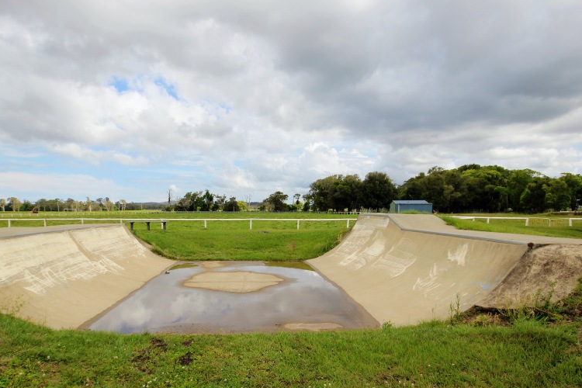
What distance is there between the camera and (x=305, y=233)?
73.5 feet

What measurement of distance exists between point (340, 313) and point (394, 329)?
8.08 feet

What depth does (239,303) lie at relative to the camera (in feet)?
30.7

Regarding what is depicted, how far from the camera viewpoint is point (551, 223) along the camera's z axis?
23.6 metres

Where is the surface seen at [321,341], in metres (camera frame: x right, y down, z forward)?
(0.51, 2.71, 5.67)

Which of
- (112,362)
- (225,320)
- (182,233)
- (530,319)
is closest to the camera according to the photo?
(112,362)

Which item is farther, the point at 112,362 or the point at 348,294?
the point at 348,294

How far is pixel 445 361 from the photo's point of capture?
4816 mm

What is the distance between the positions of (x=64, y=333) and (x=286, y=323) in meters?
4.91

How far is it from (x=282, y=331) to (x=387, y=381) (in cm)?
276

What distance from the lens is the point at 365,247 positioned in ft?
52.4

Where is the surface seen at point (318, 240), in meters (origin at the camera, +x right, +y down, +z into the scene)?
(1.56, 3.12, 20.65)

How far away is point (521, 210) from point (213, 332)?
6988 cm

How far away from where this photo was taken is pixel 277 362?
15.9ft

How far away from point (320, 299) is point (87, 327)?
21.9 feet

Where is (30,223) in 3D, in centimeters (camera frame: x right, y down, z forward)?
(-2367, 276, 2560)

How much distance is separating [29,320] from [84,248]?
6.61m

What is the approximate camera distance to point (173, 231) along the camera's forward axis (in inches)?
858

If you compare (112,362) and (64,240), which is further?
(64,240)

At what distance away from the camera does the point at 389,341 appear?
559 centimetres

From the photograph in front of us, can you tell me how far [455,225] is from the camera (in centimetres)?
1680

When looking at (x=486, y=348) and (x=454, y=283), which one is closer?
(x=486, y=348)

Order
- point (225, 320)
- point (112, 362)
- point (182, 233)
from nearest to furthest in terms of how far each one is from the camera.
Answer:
point (112, 362) → point (225, 320) → point (182, 233)
